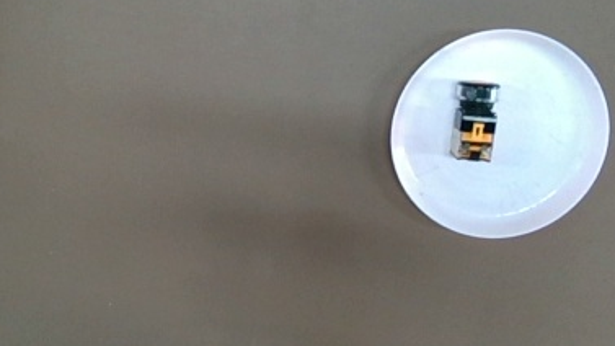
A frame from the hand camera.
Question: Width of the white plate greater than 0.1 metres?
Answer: Yes.

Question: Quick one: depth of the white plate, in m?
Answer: Approximately 0.552 metres.

